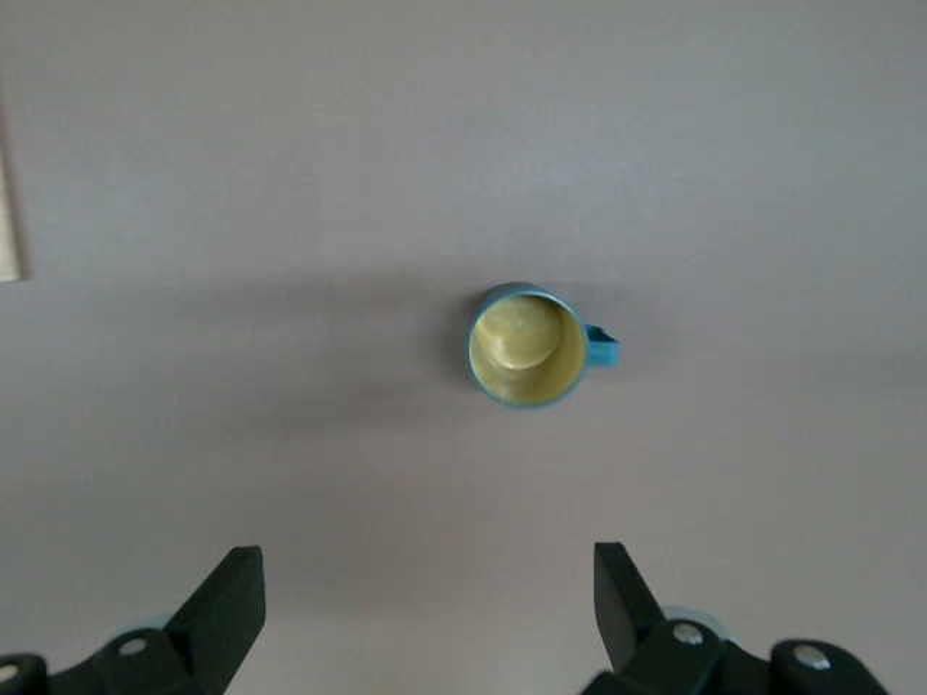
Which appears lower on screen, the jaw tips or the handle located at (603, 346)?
The jaw tips

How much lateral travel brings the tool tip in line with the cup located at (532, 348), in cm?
Right: 6.7 cm

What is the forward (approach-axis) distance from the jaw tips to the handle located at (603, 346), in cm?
About 23.2 cm

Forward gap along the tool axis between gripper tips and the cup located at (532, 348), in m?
About 0.303 m

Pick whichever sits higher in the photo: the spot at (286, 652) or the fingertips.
The fingertips

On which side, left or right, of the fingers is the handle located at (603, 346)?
Right

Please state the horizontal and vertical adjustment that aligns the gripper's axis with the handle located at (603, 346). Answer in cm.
Right: 10.8 cm, up: 3.5 cm

